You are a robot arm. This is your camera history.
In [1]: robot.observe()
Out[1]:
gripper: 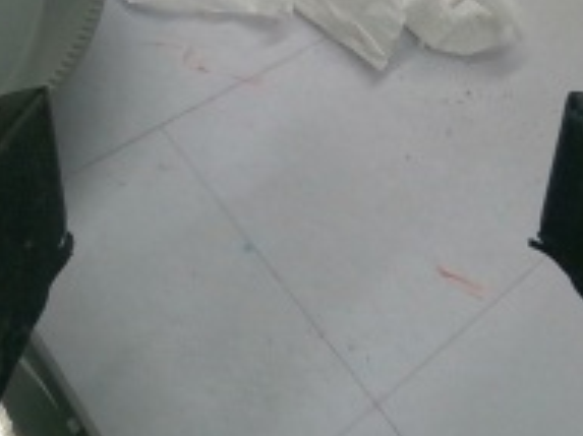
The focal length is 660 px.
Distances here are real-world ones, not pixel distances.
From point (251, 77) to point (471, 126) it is 67 mm.
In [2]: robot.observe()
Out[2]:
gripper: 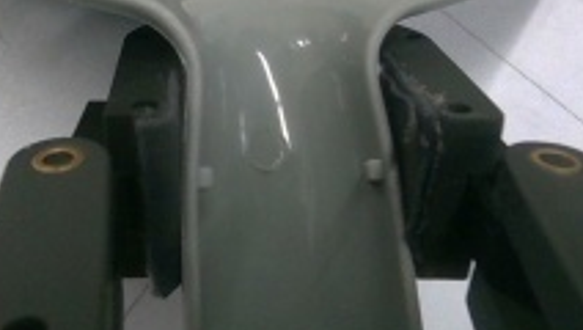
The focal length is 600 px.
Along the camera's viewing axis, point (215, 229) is 83 mm out.
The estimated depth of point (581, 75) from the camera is 132 mm.
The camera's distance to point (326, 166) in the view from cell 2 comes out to 86 mm.
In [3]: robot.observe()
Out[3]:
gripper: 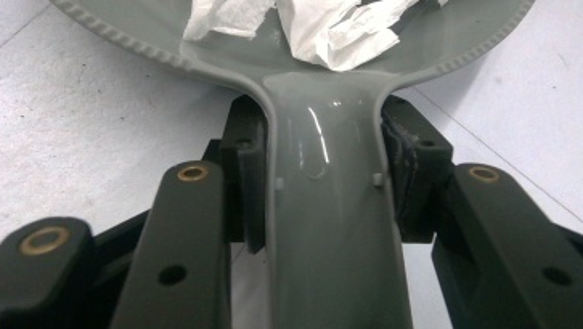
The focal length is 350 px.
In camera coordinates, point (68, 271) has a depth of 53 mm.
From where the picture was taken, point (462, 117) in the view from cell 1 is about 200 mm away.
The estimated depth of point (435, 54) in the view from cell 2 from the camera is 95 mm.
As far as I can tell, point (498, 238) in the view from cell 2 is 77 mm from the camera.
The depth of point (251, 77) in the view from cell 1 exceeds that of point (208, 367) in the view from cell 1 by 38 mm.
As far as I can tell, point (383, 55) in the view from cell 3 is 113 mm from the camera.
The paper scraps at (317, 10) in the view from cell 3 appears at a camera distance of 106 mm.
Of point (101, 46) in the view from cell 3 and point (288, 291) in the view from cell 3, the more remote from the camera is point (101, 46) in the view from cell 3.
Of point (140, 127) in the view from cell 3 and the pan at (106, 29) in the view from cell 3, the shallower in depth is the pan at (106, 29) in the view from cell 3.
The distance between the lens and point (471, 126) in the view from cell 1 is 199 mm.
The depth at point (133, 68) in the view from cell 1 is 184 mm.
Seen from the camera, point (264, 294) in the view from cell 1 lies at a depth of 164 mm.
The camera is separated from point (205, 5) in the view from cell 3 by 99 mm.
